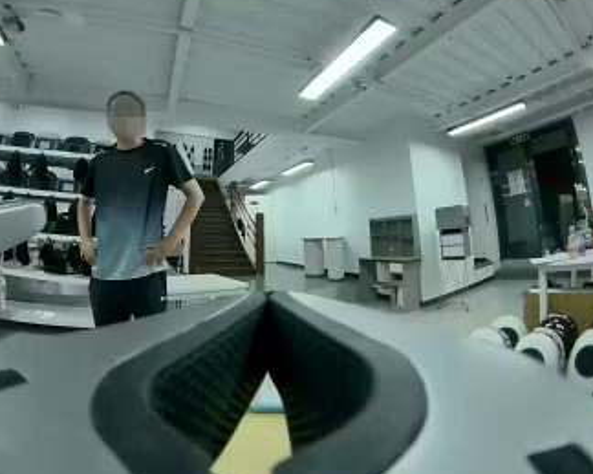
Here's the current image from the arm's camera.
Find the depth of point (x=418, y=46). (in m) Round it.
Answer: Relative to the camera, point (x=418, y=46) sits at a depth of 2.09 m.
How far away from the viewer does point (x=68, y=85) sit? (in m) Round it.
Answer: From the viewpoint of this photo, point (x=68, y=85) is 2.41 m away.
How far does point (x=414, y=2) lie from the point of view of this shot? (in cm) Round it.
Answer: The estimated depth of point (x=414, y=2) from the camera is 166 cm.
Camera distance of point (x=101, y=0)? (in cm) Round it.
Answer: The z-distance from the camera to point (x=101, y=0) is 132 cm.
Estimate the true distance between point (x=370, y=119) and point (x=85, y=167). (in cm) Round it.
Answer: The direct distance between point (x=370, y=119) and point (x=85, y=167) works out to 405 cm.
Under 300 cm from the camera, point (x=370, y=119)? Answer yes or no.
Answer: No
